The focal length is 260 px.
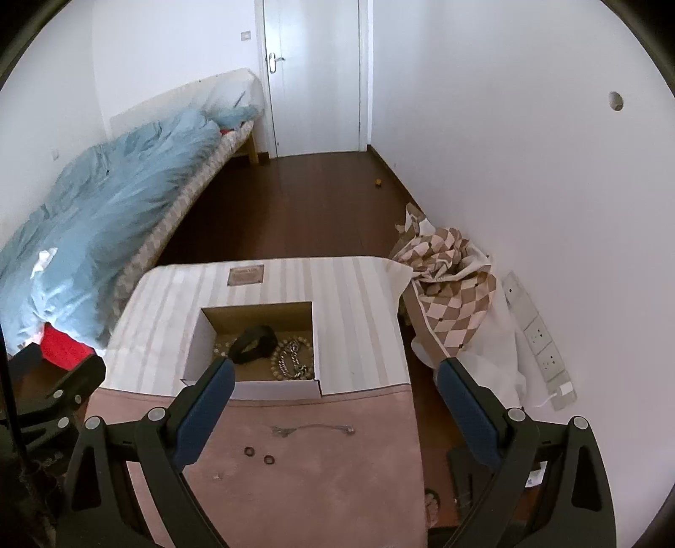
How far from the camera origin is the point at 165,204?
0.69 metres

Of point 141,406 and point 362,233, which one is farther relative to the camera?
point 362,233

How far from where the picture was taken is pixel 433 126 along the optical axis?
1.00m

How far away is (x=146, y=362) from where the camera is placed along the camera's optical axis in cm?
35.8

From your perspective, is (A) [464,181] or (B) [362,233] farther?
(B) [362,233]

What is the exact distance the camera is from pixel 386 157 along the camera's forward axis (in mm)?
1827

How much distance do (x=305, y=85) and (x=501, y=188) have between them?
76.46 inches

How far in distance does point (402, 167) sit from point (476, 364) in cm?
134.7

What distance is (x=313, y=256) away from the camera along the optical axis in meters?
1.23

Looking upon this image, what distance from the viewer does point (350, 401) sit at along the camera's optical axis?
330mm

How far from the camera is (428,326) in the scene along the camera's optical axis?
0.72 metres

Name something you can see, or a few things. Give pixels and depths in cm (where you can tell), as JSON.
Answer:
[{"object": "black band", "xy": [251, 337]}, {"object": "blue duvet", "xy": [84, 210]}, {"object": "pink cloth", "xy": [316, 472], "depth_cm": 26.2}, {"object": "bead bracelet", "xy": [291, 358]}, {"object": "checkered cloth", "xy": [451, 286], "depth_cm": 77.2}, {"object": "open cardboard box", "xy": [198, 341], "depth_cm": 33.3}]

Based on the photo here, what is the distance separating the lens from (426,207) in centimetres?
127.5

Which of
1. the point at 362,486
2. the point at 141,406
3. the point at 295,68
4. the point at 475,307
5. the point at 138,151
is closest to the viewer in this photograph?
the point at 362,486

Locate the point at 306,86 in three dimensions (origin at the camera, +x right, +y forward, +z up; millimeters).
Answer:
(-254, 1738, 1718)

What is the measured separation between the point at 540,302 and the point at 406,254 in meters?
0.45

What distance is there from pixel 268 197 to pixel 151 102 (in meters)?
1.60

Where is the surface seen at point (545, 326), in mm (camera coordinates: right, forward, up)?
(568, 531, -110)
